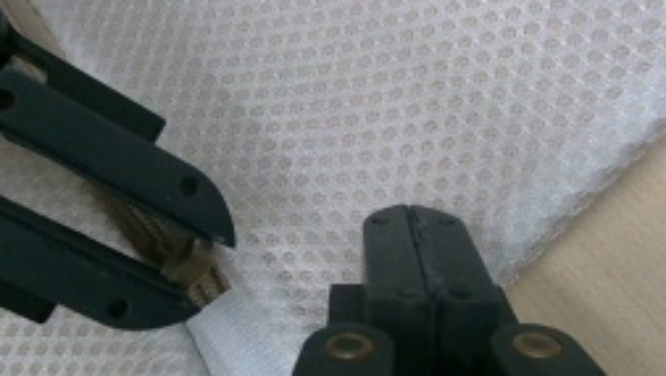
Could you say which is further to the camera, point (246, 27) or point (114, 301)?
point (246, 27)

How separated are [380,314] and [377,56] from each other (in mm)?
64

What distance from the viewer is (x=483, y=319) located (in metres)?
0.065

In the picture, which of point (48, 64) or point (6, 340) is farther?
point (6, 340)

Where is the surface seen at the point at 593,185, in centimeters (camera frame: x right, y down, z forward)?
(4.7, 0.0, 10.1)

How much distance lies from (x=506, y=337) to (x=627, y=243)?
0.159 feet

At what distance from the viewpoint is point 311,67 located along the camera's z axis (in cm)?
11.9

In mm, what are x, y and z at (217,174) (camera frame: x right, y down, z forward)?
(-23, -3, 119)

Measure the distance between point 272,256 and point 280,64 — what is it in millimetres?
40

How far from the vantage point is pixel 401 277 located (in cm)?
7.2

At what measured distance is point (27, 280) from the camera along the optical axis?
0.080 metres

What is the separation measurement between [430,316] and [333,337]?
0.040 feet

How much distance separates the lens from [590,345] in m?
0.096

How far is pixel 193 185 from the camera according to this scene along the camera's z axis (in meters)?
0.089

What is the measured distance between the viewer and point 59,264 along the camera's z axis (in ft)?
0.266

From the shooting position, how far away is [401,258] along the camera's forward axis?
0.076 metres

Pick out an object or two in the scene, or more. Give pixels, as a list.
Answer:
- white fabric band [238, 345]

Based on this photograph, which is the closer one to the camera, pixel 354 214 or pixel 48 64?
pixel 48 64
